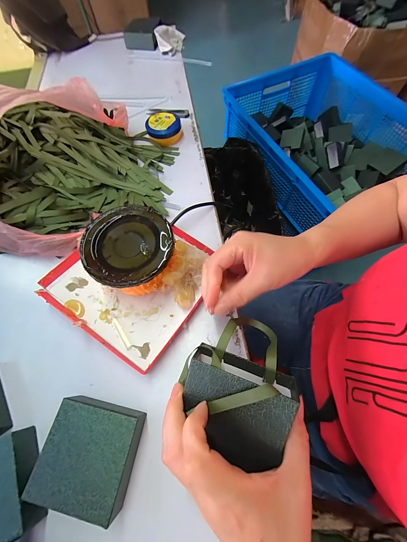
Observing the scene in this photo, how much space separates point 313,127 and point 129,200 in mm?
1081

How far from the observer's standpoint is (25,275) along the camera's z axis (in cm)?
36.8

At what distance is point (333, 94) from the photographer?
106.5cm

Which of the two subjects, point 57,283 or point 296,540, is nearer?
point 296,540

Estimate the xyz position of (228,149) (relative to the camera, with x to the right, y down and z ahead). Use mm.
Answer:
(100, -483, 883)

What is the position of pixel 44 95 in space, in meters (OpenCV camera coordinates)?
(-0.239, -0.264, 0.334)

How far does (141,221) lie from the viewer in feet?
0.978

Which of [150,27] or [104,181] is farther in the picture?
[150,27]

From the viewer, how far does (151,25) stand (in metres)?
0.613

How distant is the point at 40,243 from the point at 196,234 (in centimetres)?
24.1

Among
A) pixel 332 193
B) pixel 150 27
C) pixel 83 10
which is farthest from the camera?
pixel 83 10

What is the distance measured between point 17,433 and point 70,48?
938 millimetres

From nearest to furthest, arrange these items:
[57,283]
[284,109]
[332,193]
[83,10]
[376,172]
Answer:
[57,283] → [332,193] → [376,172] → [284,109] → [83,10]

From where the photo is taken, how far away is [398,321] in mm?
199

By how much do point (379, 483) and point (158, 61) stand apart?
3.050ft

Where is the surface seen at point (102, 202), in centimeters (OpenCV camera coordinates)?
(-18.7, -12.7, 41.0)

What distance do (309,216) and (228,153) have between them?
408mm

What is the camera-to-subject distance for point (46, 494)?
220mm

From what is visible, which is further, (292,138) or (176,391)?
(292,138)

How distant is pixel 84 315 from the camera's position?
0.313 metres

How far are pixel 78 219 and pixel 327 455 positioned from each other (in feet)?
1.730

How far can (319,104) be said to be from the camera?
1.093m

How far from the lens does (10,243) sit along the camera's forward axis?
0.348 metres
